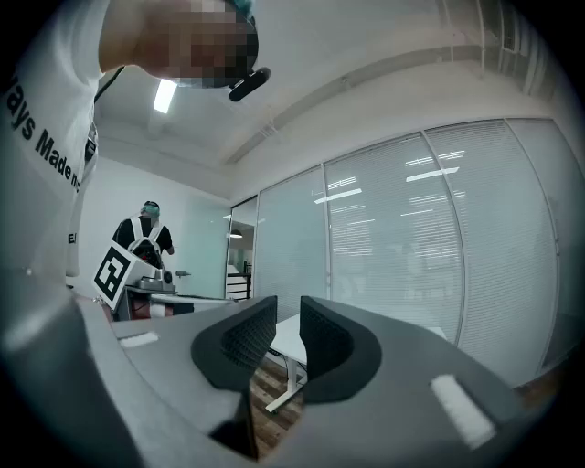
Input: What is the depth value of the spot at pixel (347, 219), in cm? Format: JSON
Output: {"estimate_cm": 158.0}
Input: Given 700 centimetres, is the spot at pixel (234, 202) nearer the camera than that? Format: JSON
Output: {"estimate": true}
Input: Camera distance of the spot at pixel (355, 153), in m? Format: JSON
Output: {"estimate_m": 1.605}
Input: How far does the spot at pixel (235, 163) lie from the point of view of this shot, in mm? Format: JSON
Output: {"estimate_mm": 3543}
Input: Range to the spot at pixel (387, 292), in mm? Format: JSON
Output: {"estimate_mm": 1185}
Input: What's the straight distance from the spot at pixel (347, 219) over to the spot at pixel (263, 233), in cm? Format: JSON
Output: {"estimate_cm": 142.2}
